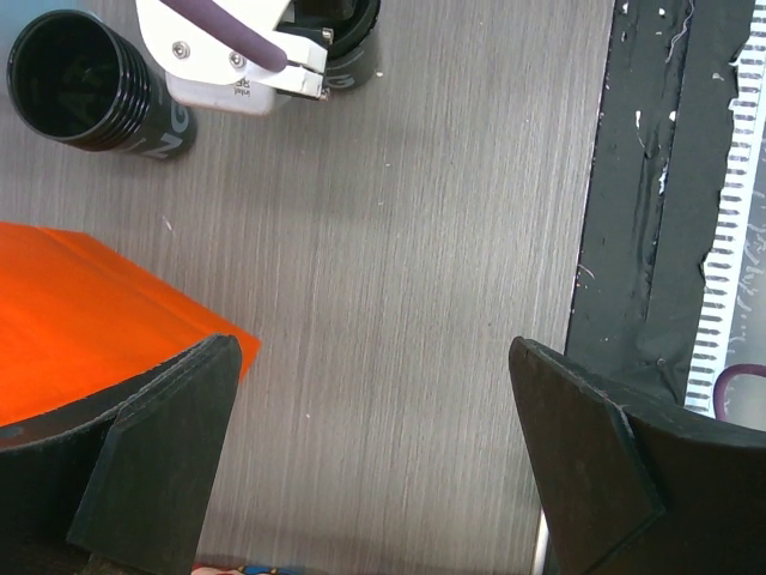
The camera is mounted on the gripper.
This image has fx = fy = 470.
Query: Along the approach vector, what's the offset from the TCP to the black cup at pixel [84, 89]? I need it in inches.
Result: 11.1 inches
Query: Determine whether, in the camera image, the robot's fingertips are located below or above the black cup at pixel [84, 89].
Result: Below
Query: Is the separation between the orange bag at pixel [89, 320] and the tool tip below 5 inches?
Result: Nope
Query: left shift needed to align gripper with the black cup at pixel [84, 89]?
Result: Yep
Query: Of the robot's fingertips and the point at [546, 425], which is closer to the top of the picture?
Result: The robot's fingertips
